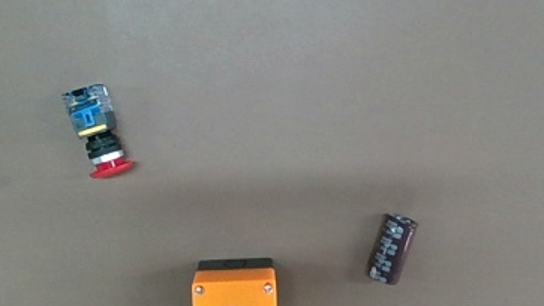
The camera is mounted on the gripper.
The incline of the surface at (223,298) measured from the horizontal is 3°.
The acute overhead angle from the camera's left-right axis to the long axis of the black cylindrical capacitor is 73°.
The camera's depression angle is 82°.
